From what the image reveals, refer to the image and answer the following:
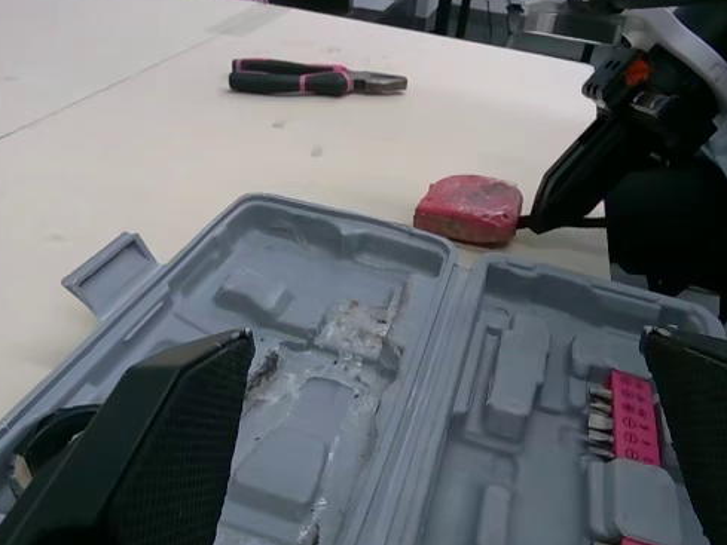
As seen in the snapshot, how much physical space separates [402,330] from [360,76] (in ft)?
1.125

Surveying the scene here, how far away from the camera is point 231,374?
91mm

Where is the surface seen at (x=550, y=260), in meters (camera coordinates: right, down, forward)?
(0.109, -0.007, 0.336)

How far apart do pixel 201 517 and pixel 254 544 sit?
0.110 m

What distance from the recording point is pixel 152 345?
0.242 meters

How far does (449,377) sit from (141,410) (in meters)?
0.170

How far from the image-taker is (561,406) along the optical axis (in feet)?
0.744

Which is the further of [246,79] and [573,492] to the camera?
[246,79]

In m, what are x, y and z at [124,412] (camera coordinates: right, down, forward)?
(-0.027, 0.016, 0.068)

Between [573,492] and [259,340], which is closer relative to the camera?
[573,492]

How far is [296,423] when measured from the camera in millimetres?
216

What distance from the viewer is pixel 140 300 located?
249 mm

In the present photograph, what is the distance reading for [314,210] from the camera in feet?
1.040

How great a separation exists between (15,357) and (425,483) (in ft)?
0.586

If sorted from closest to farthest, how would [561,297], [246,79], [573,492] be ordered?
[573,492]
[561,297]
[246,79]

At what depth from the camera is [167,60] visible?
1.864 feet

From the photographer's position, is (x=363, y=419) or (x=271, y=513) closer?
(x=271, y=513)

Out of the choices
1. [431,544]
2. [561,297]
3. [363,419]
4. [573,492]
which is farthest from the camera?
[561,297]

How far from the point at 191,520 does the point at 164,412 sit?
0.017 meters

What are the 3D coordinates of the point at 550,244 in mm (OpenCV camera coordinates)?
(115, -17, 354)

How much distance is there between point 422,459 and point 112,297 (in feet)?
0.465

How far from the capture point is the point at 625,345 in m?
0.258

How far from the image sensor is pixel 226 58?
1.933ft
